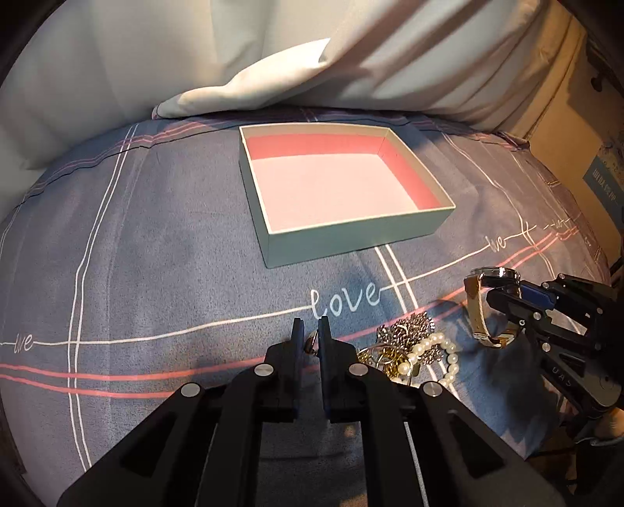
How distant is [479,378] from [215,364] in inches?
8.76

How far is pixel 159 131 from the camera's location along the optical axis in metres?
0.287

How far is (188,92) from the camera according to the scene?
0.262 metres

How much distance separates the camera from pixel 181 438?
0.044 meters

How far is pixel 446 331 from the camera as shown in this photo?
189 mm

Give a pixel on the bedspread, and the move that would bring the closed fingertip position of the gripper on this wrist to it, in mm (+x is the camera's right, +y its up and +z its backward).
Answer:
[156, 253], offset (-140, 43, -53)

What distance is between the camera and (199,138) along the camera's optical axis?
0.921 ft

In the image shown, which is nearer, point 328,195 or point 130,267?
point 130,267

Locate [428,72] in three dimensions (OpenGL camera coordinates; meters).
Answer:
(0.189, 0.310, -0.263)

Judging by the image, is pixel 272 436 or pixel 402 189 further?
pixel 402 189

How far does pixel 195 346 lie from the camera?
149 millimetres

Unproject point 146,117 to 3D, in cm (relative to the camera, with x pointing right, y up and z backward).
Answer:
(-31.0, 27.1, -30.3)

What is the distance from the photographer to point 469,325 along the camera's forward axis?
0.633ft

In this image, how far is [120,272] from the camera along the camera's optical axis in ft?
0.550

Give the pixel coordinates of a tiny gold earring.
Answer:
(311, 343)

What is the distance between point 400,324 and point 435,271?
77 mm

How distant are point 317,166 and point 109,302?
269 millimetres

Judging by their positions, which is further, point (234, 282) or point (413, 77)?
point (413, 77)

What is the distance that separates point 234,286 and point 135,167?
9.53 inches
